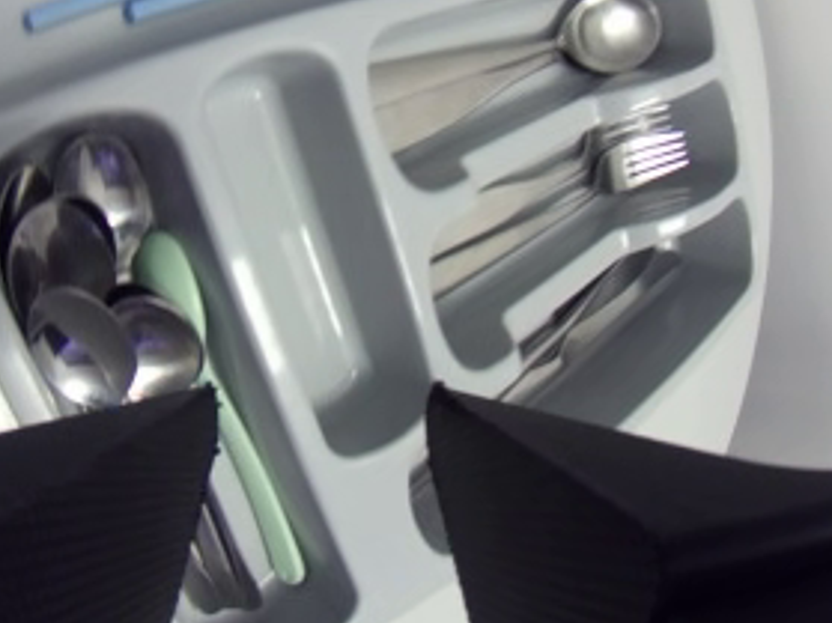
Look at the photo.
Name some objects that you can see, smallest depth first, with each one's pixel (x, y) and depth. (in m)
1. metal spoon: [79, 344], 0.170 m
2. metal spoon: [58, 242], 0.172 m
3. metal spoon: [99, 168], 0.184 m
4. metal spoon: [165, 344], 0.189 m
5. light green utensil: [159, 266], 0.192 m
6. metal fork: [562, 177], 0.305 m
7. metal fork: [636, 159], 0.329 m

